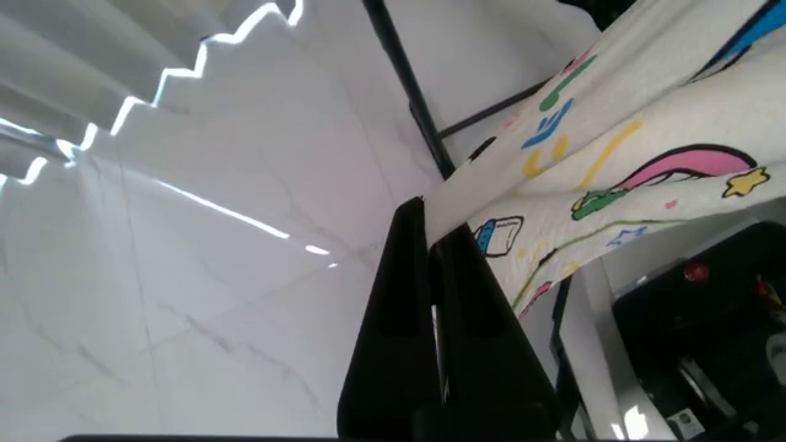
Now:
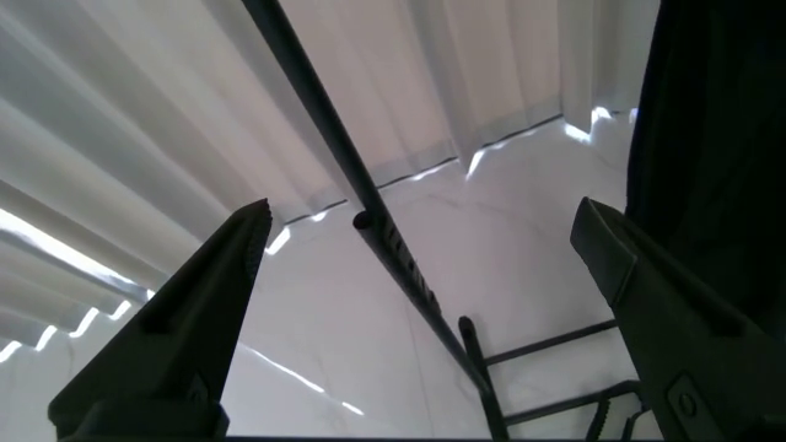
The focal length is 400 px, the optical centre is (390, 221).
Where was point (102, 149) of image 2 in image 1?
out of view
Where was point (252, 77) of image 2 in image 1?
out of view
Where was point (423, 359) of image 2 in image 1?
[378, 146]
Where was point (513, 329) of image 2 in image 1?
[464, 101]
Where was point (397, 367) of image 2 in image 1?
[354, 159]
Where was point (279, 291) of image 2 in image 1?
[213, 113]
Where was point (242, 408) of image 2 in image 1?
[205, 229]
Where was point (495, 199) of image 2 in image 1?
out of view
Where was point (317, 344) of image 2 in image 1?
[268, 155]
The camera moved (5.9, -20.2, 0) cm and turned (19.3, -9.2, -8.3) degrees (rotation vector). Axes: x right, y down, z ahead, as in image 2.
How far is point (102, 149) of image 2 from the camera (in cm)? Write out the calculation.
In image 1: out of view, so can't triangulate
Depth ≈ 108.7 cm
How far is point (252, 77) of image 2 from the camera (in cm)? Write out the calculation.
In image 1: out of view, so can't triangulate
Depth ≈ 107.7 cm
